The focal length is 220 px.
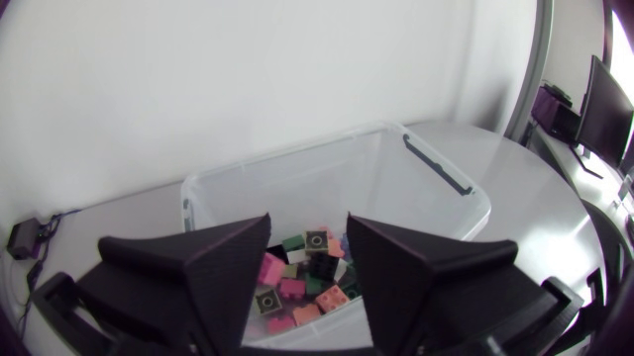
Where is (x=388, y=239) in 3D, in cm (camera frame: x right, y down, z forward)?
(2.5, 2.4, 6.2)

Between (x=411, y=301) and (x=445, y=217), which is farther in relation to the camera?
(x=445, y=217)

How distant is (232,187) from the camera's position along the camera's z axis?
0.234 meters

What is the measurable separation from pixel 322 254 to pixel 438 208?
6.33 inches

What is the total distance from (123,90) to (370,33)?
0.535m

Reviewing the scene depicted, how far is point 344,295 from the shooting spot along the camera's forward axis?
0.234 metres

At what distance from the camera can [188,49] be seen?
32.6 cm

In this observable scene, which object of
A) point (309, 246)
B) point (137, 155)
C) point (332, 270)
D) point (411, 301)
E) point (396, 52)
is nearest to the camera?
point (411, 301)

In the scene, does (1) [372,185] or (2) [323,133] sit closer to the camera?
(1) [372,185]

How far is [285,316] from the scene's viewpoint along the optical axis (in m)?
0.231

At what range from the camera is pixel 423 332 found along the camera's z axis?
3.8 cm

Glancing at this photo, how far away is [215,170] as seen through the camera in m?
0.220

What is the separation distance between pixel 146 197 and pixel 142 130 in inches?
6.28

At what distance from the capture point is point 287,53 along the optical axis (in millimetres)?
406

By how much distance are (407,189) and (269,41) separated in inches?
13.83

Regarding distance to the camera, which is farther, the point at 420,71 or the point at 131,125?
the point at 420,71

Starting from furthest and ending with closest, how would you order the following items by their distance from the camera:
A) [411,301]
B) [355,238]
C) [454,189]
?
[454,189]
[355,238]
[411,301]

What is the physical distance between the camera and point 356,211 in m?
0.365

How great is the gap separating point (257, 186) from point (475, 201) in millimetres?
246

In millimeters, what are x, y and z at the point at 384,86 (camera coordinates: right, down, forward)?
(202, -196, 542)

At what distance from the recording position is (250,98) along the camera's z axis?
0.433 metres

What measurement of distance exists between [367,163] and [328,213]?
3.75 inches

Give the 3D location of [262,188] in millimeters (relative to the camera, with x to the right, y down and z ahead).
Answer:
(-52, 31, 253)
